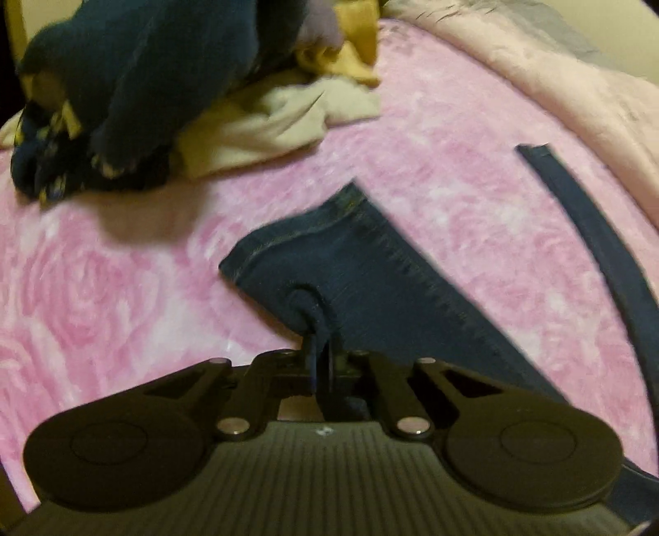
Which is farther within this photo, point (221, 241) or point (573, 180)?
point (573, 180)

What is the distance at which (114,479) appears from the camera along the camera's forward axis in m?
0.036

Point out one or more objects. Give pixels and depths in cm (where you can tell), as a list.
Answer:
- pale pink quilt [555, 74]: 55.7 cm
- pink floral bedspread [124, 289]: 17.1 cm
- jeans [597, 248]

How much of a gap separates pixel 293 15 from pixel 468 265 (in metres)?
0.256

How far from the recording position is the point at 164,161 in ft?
0.699

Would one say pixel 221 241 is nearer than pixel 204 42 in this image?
No

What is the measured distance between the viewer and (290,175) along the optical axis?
26.1cm

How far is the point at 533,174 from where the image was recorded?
0.368 metres

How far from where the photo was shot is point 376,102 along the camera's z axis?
35.5 cm

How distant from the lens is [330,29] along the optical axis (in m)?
0.254

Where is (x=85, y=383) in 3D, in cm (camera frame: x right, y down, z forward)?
(-13.9, 7.1, 13.0)

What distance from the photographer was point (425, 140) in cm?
33.9

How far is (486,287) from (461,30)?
0.862 meters

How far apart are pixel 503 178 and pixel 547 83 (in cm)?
57.6

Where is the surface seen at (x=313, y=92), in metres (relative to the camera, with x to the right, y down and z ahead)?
(-0.009, -0.167, 0.271)

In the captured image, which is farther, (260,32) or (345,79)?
(345,79)

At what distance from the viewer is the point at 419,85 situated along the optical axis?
17.07 inches

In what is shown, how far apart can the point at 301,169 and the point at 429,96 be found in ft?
0.989
